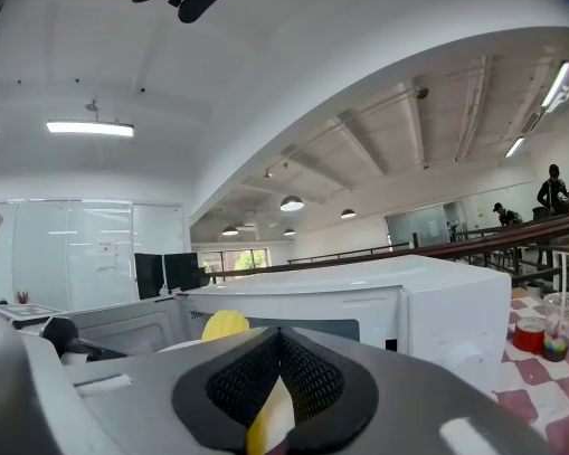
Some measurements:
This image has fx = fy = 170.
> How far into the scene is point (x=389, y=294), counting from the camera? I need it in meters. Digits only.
0.14
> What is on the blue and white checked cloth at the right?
The checked cloth is red and white rather than blue and white, and a red round item and a clear container are on it.
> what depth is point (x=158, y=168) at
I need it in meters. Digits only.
2.68
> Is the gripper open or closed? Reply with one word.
Closed
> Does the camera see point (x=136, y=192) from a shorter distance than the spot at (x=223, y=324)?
no
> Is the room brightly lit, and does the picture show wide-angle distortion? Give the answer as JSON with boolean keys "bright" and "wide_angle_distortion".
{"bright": true, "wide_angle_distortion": true}
